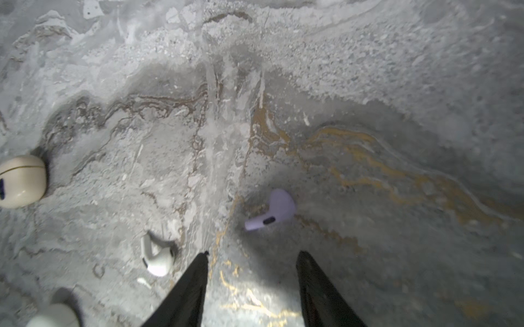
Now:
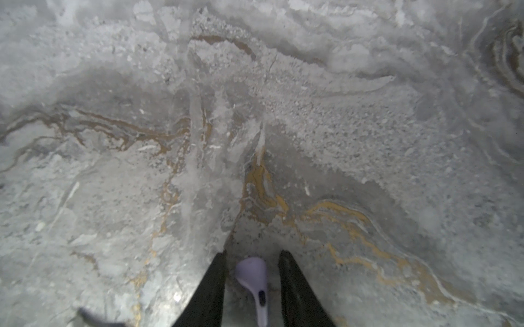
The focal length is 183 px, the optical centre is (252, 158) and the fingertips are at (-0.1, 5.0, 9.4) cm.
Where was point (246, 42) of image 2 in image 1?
[243, 10]
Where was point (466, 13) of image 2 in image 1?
out of view
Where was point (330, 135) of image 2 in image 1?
[325, 66]
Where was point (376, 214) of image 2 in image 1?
[383, 132]
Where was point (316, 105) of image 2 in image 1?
[309, 43]
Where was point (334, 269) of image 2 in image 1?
[340, 191]
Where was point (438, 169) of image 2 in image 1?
[461, 70]
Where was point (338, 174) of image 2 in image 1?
[336, 100]
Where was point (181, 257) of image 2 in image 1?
[208, 190]
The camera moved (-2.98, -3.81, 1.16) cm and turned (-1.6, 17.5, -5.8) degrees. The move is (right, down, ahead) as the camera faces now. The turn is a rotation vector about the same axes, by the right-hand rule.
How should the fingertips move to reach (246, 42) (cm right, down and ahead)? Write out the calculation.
In image 1: (243, 10)
Lens distortion: small
Without the rotation = (243, 10) rotated by (1.6, -17.5, 5.8) degrees = (200, -10)
Shift in y = -10 − 42 = -52 px
Pixels from centre = -10 − 158 = -168 px
Depth = (focal length × move down − pixels from centre × move ahead) / shift = (183 × (-3.81) − (-168) × 1.16) / (-52) = (-697.23 − (-194.88)) / (-52) = -502.35 / (-52) = 9.7 cm
Right of the camera ≈ -0.3 cm
Down from the camera ≈ -5.7 cm
From the fingertips = (right, down, depth) − fingertips = (-0.3, -5.7, 9.7) − (-0.1, 5.0, 9.4) = (-0.2, -10.7, 0.3) cm
Between the fingers? no
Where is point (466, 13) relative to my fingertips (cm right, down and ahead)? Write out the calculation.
In image 1: out of view, so can't triangulate
Estimated depth ≈ 10.4 cm
Right of the camera ≈ 12.2 cm
Down from the camera ≈ -7.7 cm
From the fingertips = (right, down, depth) − fingertips = (12.2, -7.7, 10.4) − (-0.1, 5.0, 9.4) = (12.3, -12.7, 1.0) cm
Between the fingers? no
